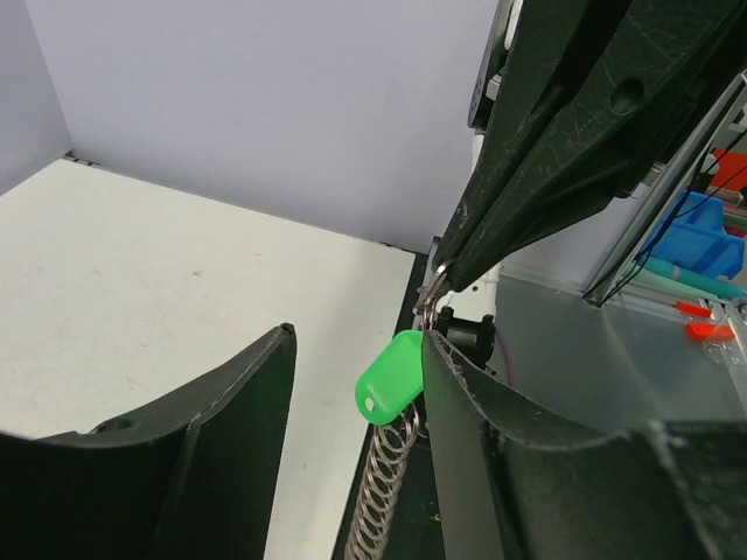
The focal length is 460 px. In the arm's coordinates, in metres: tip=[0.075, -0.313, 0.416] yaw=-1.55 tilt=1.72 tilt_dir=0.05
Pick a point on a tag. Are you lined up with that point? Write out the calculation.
Tag: pixel (391, 373)
Where the gripper would land, going straight down: below the image
Offset right in the image ≈ 0.018 m
Offset up in the image ≈ 0.013 m
Image right, in the arm's axes = (cos(yaw), sin(yaw)) = (cos(-1.55), sin(-1.55)) = (0.021, -1.000)
Image up, in the arm's axes = (-sin(yaw), cos(yaw)) = (1.000, 0.021)
Move = offset right * image right + offset up * image up = 0.018 * (0.021, -1.000) + 0.013 * (1.000, 0.021) = (0.013, -0.018) m
Target = tip + move = (0.075, -0.313) + (0.013, -0.018) = (0.088, -0.331) m
Distance to move = sqrt(0.013^2 + (-0.018)^2) = 0.022 m
Lined up (within 0.02 m)? 0.022 >= 0.02, so no
